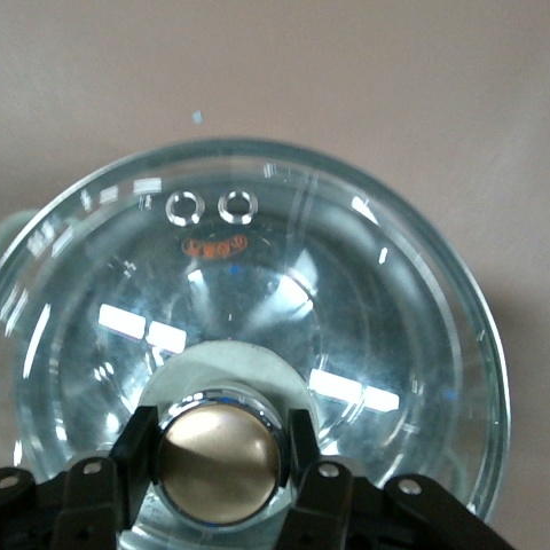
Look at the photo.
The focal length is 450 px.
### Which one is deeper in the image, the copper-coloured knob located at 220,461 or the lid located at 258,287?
lid

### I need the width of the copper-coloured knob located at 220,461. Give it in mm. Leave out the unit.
36

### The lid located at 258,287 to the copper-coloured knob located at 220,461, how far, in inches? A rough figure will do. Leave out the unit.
3

